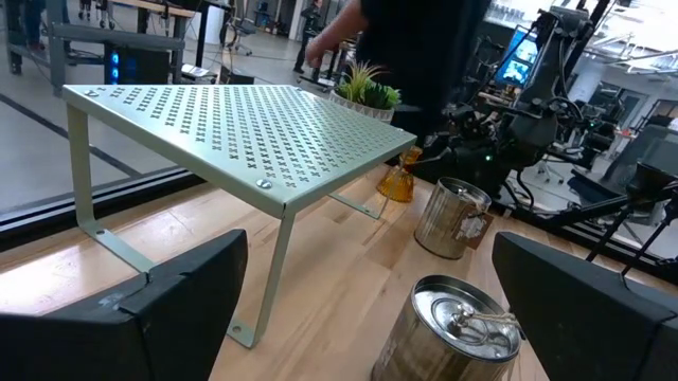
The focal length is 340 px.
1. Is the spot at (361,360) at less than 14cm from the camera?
No
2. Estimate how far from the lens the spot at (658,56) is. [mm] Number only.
2686
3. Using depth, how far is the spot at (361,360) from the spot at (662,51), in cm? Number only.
368.4
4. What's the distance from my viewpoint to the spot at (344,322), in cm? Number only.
31.6
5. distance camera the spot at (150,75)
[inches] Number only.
89.7
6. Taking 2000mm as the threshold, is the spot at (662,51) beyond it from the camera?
Yes
